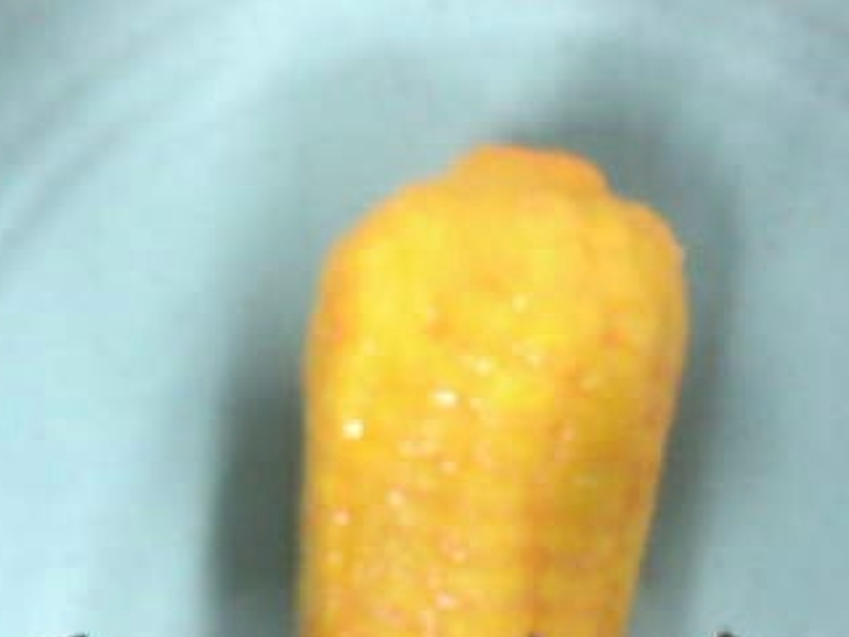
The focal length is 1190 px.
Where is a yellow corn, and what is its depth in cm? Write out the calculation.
Position in the image: (500, 319)
Edge pixels: (302, 609), (625, 621)
Apparent size = √((625 − 302)² + (621 − 609)²) = 323 px
True size ≈ 3.3 cm
Distance from the camera = focal length × true size ÷ apparent size = 1190 × 3.3 ÷ 323 = 12.2 cm
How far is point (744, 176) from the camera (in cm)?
14.8
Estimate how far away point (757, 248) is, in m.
0.149
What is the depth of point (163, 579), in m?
0.157
